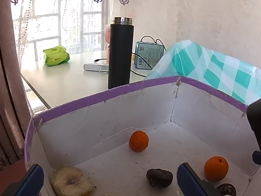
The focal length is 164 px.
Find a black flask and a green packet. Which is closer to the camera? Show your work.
Black flask: at (120, 52), depth ≈ 42.6 cm
Green packet: at (55, 56), depth ≈ 74.1 cm
Compare the depths: 42.6 < 74.1
Closer to the camera: black flask
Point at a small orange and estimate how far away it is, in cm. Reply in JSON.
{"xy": [138, 141], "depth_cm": 28.7}
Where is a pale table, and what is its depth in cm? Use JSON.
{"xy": [64, 77], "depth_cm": 59.4}
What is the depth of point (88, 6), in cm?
99.8
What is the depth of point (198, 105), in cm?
31.2
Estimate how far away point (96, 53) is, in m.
1.003
